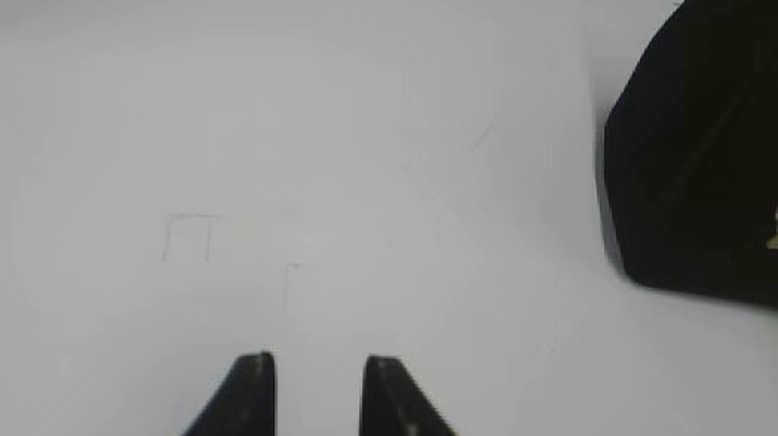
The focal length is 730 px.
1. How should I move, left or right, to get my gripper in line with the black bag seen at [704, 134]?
Right
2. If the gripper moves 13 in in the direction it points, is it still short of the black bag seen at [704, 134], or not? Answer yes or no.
No
